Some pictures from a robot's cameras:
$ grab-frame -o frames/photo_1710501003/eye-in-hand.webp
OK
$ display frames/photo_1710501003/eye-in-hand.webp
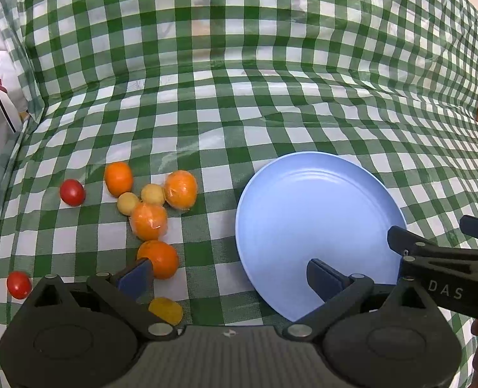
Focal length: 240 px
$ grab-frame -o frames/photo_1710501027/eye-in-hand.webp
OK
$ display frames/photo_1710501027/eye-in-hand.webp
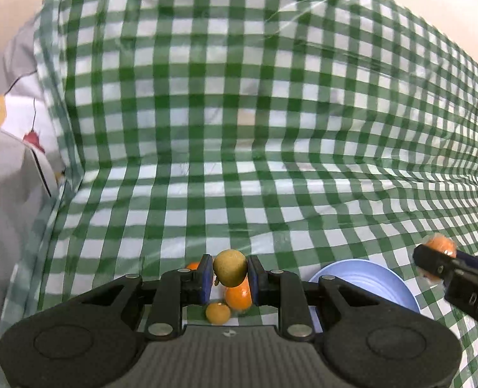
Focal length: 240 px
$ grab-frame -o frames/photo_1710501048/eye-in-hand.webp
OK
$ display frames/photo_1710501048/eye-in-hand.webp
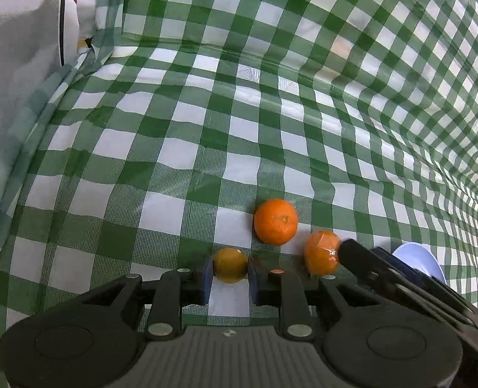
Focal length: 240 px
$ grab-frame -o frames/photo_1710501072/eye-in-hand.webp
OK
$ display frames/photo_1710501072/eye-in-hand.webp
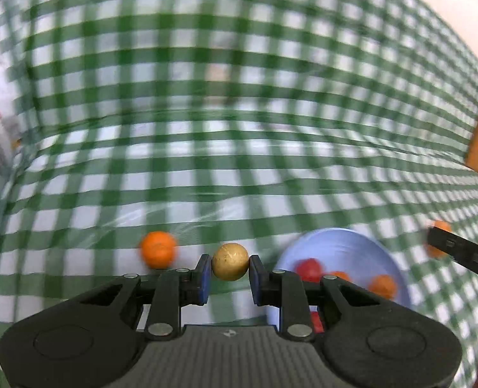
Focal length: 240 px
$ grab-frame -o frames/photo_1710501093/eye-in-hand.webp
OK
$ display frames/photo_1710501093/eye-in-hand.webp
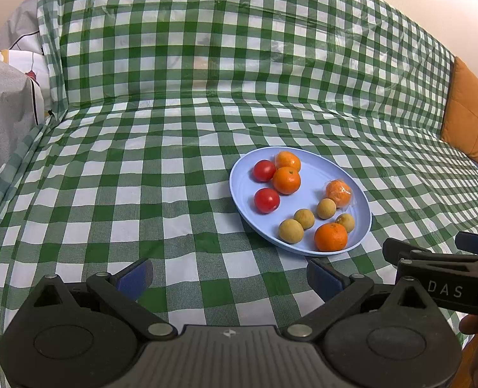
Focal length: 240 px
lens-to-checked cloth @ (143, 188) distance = 0.297 metres
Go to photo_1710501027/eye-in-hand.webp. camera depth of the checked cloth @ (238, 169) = 0.444 metres
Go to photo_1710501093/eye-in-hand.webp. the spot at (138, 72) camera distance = 0.455 metres
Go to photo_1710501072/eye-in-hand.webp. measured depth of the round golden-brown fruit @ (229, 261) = 0.139 metres
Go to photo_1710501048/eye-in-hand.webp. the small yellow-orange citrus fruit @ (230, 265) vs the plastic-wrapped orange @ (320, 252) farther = the plastic-wrapped orange
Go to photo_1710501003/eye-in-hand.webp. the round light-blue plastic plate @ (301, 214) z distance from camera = 0.262 metres
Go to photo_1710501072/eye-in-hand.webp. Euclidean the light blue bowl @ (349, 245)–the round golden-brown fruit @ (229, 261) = 0.206 metres
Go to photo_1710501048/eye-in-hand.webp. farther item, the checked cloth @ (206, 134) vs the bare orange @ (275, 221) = the checked cloth
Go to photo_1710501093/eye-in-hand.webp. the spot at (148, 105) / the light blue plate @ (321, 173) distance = 0.388 metres
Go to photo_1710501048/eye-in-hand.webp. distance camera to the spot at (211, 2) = 0.243 metres
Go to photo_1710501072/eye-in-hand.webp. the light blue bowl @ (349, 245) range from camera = 0.279 metres
